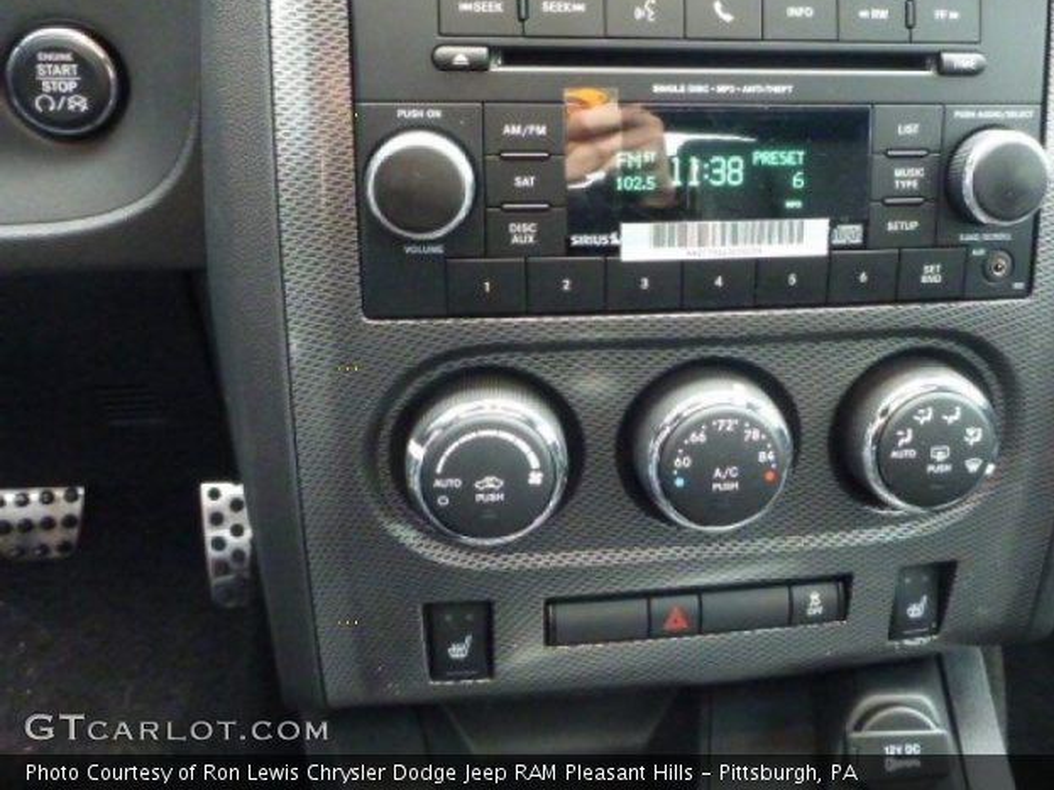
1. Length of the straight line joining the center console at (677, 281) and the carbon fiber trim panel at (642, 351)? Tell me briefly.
~2.4 centimeters
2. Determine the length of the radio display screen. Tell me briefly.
Maybe 8.5 centimeters.
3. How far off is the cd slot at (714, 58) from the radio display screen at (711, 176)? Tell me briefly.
roughly 3.3 centimeters
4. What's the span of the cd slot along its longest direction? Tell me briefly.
It comes to about 12.2 centimeters.
